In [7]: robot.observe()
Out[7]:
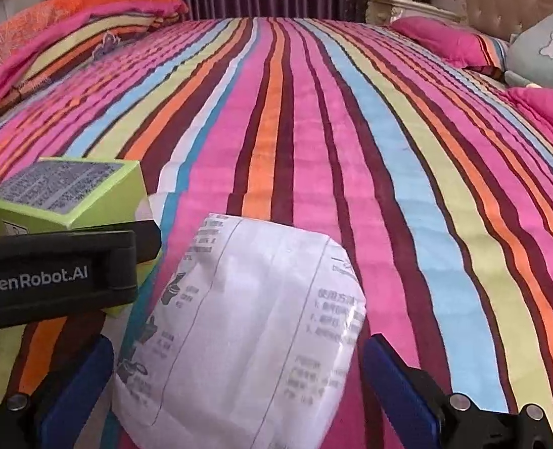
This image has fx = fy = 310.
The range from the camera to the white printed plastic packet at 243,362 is 82 millimetres.
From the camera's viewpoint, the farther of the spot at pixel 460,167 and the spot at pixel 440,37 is the spot at pixel 440,37.
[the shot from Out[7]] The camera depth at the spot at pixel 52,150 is 248 millimetres.
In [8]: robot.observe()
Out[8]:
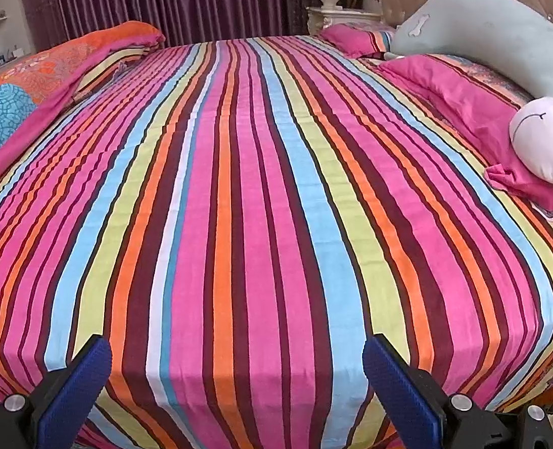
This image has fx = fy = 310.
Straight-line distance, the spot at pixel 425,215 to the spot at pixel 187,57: 1099 millimetres.
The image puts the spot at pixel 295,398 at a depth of 225 millimetres.
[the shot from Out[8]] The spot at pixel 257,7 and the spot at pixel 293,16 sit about 331 millimetres from each other.
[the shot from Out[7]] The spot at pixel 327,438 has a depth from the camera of 93 millimetres.
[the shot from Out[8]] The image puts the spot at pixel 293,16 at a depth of 2344 millimetres.
